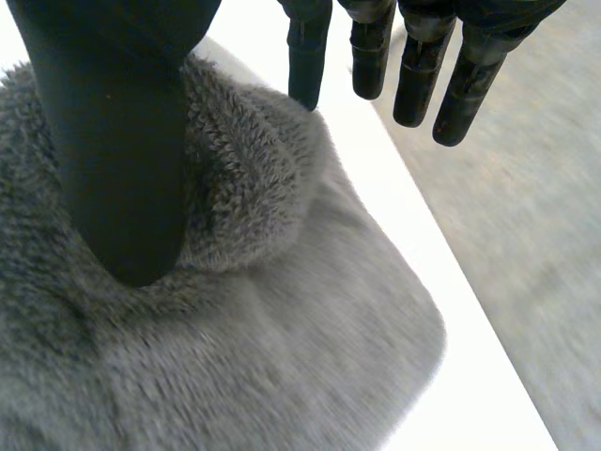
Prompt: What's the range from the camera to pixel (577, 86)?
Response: 58.7 cm

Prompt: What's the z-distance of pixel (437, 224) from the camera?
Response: 68.2 cm

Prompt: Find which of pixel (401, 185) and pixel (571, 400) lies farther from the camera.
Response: Pixel (401, 185)

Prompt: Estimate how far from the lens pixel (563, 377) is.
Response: 51.9 cm

